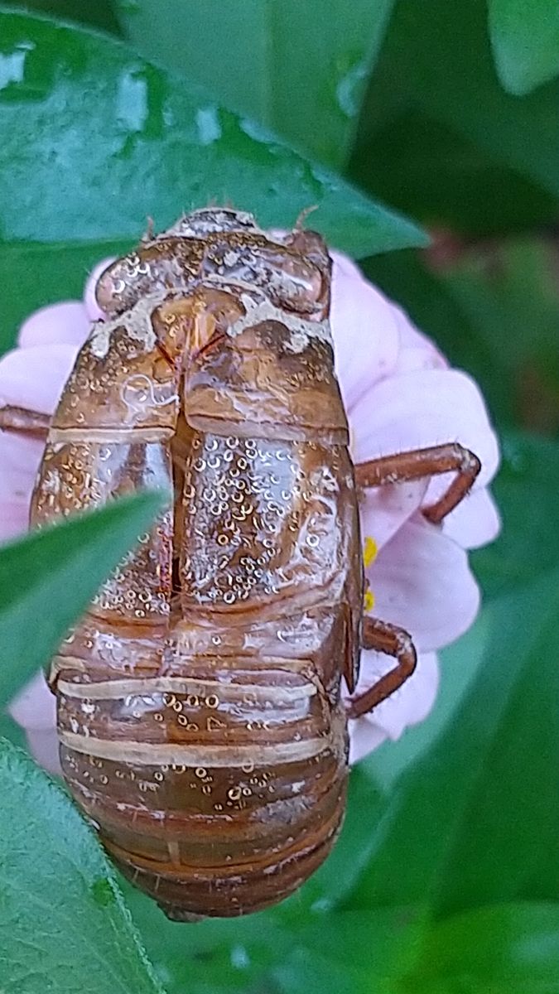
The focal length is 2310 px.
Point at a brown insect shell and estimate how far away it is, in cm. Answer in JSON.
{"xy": [232, 608], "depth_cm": 9.8}
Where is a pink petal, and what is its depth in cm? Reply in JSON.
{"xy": [425, 419], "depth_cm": 11.0}
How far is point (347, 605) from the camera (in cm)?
10.0
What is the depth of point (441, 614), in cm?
11.0
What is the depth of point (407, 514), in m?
0.109
